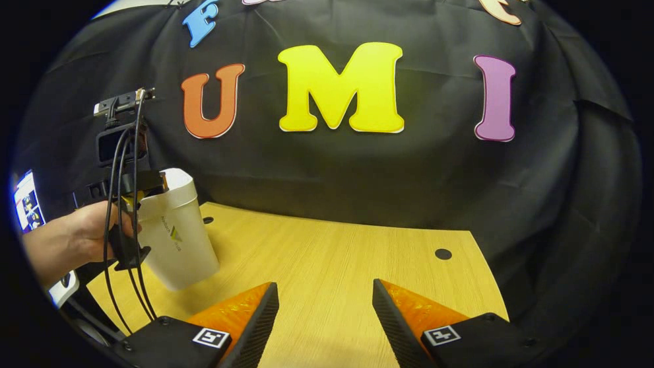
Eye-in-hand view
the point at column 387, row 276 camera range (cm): 50.2
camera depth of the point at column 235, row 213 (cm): 82.8
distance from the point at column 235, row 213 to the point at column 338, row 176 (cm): 48.4
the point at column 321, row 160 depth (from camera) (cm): 65.6
